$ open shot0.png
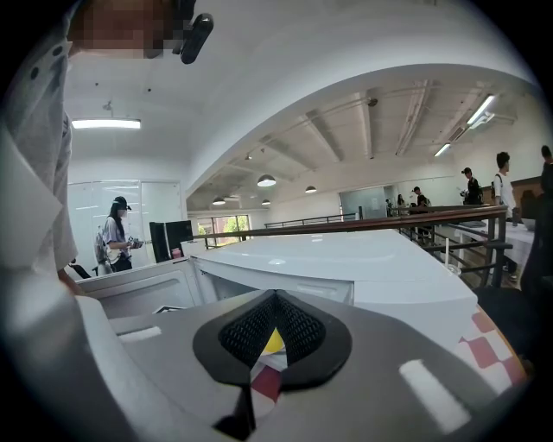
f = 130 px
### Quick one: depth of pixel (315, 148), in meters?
about 4.14 m

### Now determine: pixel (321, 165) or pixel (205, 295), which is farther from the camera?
pixel (321, 165)

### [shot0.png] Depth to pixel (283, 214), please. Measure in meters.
about 5.81 m

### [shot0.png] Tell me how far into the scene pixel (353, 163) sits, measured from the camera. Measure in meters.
about 4.55 m

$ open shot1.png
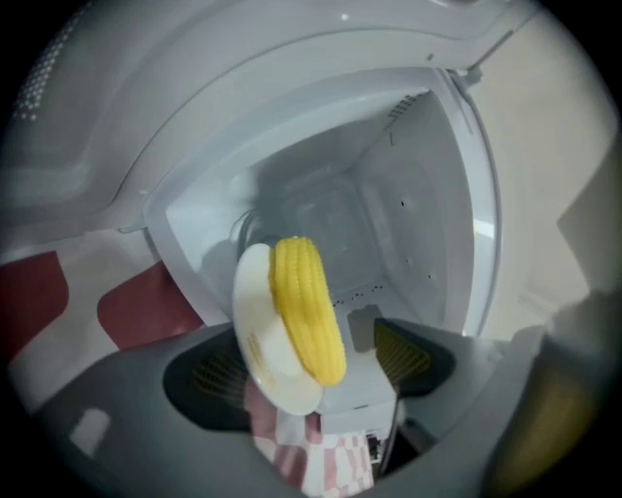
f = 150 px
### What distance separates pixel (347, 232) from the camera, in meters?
about 0.35 m

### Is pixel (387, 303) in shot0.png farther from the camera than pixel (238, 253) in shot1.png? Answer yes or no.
no

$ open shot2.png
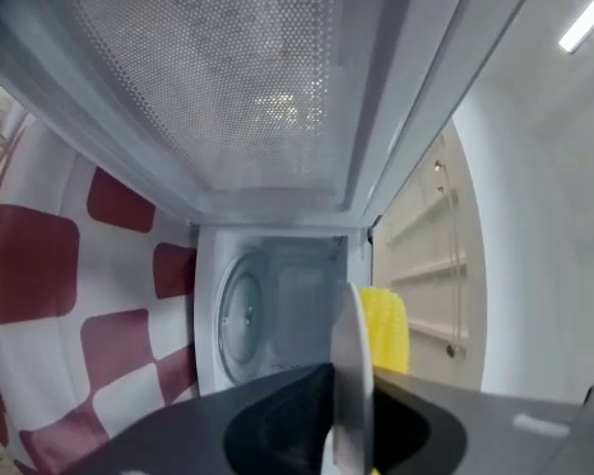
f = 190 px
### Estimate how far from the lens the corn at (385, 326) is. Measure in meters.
about 0.10 m

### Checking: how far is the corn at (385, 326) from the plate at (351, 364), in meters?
about 0.04 m

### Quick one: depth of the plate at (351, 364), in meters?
about 0.08 m

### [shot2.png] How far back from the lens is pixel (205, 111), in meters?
about 0.11 m

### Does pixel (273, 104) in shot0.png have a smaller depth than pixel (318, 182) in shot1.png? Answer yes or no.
no

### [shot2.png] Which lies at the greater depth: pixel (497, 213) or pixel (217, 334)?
pixel (497, 213)

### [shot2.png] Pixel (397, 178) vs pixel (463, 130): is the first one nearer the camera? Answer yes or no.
yes

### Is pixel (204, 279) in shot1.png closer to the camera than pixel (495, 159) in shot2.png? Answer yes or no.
yes

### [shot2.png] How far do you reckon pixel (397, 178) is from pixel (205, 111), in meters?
about 0.14 m

